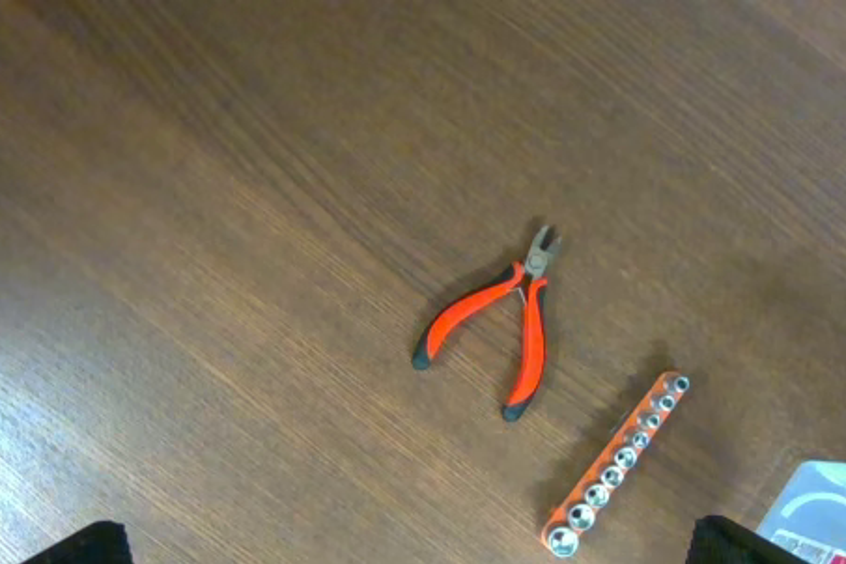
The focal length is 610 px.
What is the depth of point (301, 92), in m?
0.357
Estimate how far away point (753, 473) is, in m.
0.346
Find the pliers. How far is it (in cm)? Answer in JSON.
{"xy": [477, 299], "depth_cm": 34.1}
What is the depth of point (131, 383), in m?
0.341
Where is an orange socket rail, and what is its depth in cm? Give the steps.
Location: (572, 520)
Opposite edges: (551, 550), (675, 372)
Size in the image = sqrt((675 - 551)^2 + (550 - 372)^2) = 217 px
Actual size ≈ 11.9 cm
Distance from the camera = focal length * actual size / size in the image = 610 * 11.9 / 217 = 33.5 cm
